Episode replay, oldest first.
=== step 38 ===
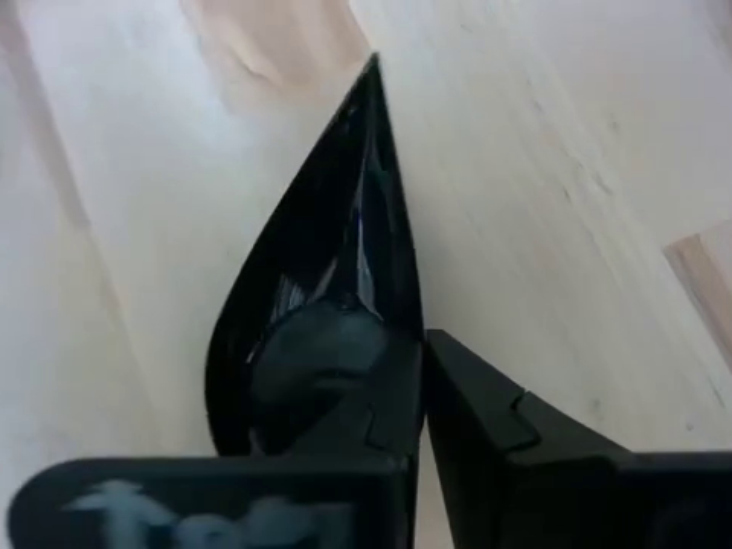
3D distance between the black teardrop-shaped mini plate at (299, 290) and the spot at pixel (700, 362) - 98 millimetres
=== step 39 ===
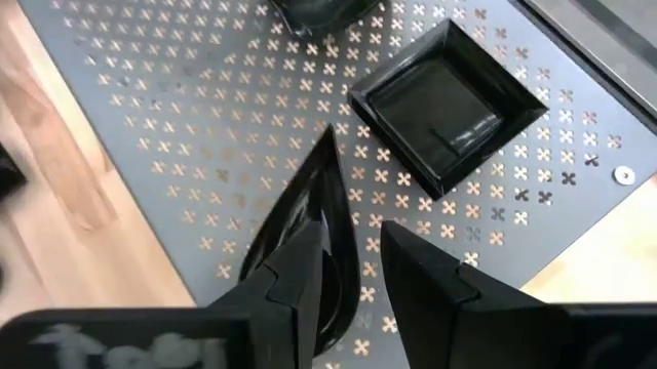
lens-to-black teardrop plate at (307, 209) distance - 149 millimetres
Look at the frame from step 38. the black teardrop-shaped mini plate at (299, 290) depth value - 115 millimetres
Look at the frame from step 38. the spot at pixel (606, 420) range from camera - 115 millimetres
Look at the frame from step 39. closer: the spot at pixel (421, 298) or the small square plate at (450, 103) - the spot at pixel (421, 298)
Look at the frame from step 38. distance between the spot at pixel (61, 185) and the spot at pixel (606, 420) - 150 millimetres
